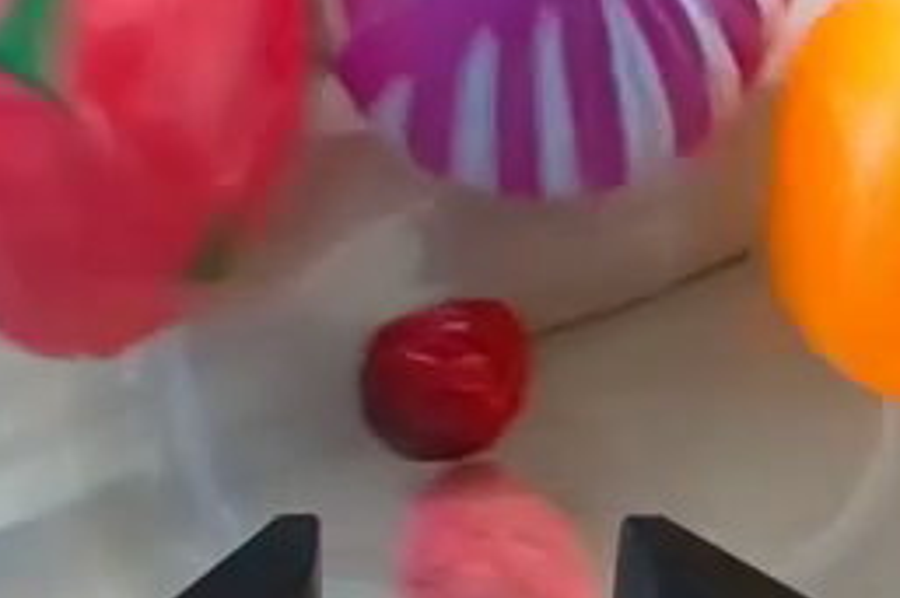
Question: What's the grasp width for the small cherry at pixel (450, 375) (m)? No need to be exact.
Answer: 0.02

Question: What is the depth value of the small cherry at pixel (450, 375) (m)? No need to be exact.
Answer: 0.15

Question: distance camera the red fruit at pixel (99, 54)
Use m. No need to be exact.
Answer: 0.11

